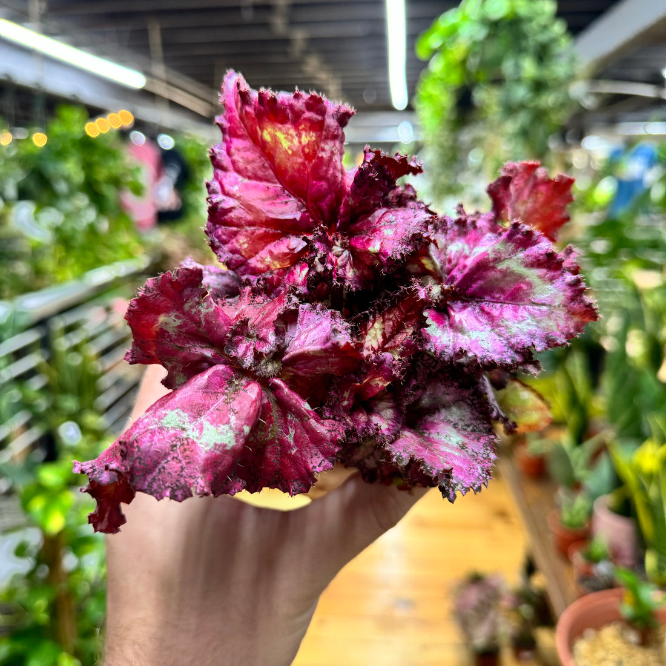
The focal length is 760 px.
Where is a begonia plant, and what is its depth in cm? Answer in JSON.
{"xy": [339, 319], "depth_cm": 26.8}
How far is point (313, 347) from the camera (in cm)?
26.4
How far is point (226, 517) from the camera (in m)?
0.327
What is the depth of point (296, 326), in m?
0.268
